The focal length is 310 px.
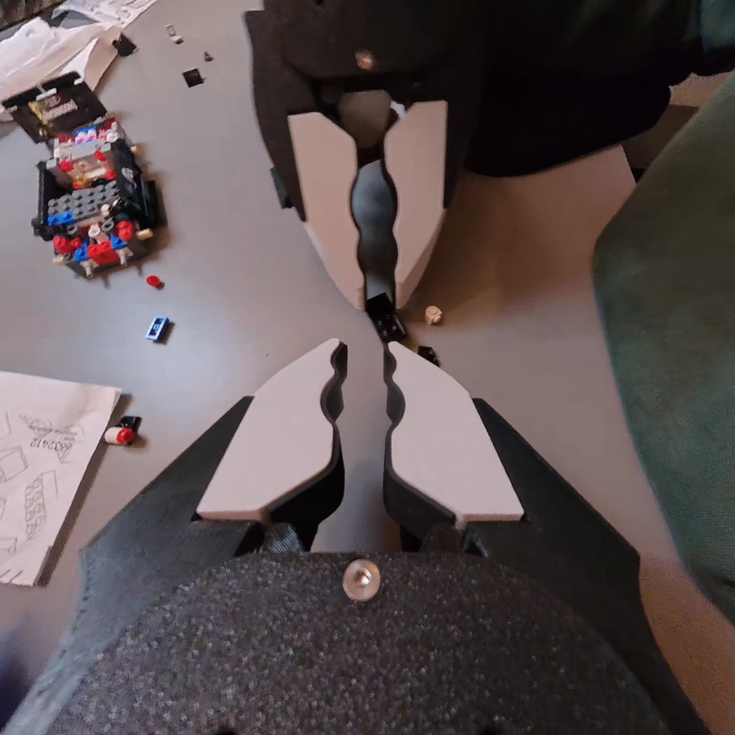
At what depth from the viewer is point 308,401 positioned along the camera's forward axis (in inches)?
3.59

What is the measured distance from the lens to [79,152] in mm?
230

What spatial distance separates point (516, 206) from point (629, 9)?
0.133 meters

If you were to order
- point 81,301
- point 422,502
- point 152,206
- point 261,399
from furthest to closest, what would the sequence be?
point 152,206 → point 81,301 → point 261,399 → point 422,502

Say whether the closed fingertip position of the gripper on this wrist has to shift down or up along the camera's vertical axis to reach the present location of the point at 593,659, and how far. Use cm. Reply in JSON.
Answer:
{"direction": "down", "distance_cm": 4.9}

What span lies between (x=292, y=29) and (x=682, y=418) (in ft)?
0.736

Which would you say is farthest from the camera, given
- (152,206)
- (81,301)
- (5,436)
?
(152,206)

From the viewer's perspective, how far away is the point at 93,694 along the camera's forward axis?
0.038m

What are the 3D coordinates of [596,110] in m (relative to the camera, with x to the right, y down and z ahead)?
(0.167, -0.188, 0.225)

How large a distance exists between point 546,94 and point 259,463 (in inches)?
12.39

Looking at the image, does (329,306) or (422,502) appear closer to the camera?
(422,502)

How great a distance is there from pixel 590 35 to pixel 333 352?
0.937 ft

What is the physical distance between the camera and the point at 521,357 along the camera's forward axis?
17.7 centimetres

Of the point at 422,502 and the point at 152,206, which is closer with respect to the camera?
the point at 422,502

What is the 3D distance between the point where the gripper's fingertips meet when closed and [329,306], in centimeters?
6.6

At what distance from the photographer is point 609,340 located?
17.6cm

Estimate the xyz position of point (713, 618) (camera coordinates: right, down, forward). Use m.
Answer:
(0.144, 0.105, 0.128)

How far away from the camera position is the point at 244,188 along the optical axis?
0.241m

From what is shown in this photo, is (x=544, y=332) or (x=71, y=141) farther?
(x=71, y=141)

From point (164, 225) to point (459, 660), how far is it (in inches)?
11.43

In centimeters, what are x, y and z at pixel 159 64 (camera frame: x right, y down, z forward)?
(-21.2, -30.9, 31.5)

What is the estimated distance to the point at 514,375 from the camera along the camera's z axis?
0.569 ft

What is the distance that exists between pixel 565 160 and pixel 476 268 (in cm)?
12.2

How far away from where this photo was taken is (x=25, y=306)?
8.23 inches

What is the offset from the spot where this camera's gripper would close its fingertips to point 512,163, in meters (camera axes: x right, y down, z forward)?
(0.107, -0.139, 0.081)

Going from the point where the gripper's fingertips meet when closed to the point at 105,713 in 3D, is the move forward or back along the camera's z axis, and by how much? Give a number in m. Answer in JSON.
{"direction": "back", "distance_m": 0.107}

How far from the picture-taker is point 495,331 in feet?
0.604
